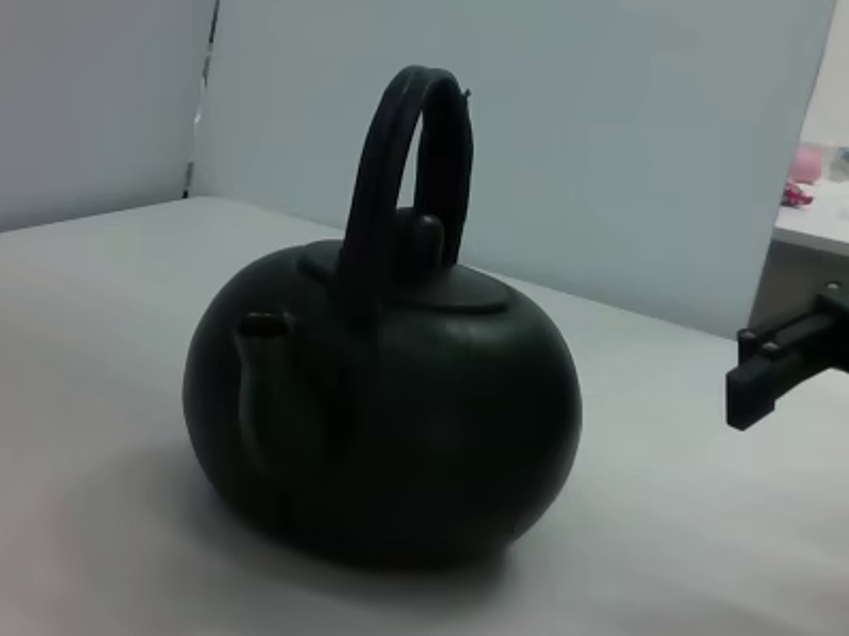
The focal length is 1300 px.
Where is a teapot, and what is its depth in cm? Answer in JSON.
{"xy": [385, 398], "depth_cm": 39.0}
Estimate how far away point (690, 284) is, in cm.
82.7
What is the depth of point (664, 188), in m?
0.823
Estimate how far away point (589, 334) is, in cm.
75.9
